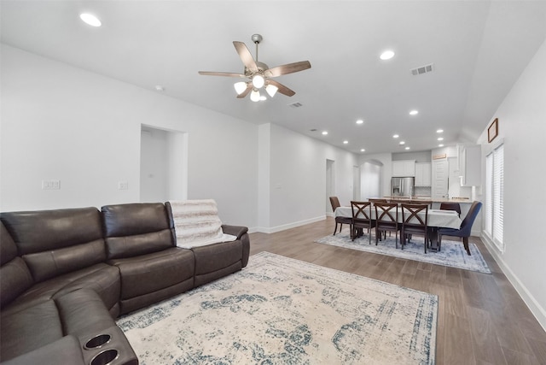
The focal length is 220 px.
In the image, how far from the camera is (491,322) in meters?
2.03

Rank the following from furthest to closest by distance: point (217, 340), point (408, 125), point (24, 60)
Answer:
point (408, 125)
point (24, 60)
point (217, 340)

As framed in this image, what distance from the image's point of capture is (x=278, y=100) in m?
4.29

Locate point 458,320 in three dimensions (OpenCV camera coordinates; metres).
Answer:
(1.73, 1.28, 2.07)

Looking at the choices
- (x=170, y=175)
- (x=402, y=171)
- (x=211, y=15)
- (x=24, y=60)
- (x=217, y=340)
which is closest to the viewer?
(x=217, y=340)

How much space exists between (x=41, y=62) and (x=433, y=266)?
6217 mm

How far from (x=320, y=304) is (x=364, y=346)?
2.06 ft

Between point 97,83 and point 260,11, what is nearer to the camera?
point 260,11

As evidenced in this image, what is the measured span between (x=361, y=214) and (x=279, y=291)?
3030 millimetres

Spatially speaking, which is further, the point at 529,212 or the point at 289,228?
the point at 289,228

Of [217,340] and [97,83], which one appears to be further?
[97,83]

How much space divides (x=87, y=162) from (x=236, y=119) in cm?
313

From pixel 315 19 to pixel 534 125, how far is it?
2.48 metres

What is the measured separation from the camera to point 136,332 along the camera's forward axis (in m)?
1.84

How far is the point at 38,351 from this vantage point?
866 millimetres

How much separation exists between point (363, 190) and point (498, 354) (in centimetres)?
1002

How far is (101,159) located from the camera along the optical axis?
3.37 metres

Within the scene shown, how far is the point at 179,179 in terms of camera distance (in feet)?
15.0

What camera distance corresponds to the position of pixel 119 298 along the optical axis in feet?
6.55

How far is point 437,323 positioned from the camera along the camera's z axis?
6.60 ft

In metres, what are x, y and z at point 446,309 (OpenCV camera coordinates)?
(1.76, 1.28, 2.25)

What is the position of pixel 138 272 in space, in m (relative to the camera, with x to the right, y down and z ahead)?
(-1.28, 0.85, 2.11)

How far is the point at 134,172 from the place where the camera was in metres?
3.73
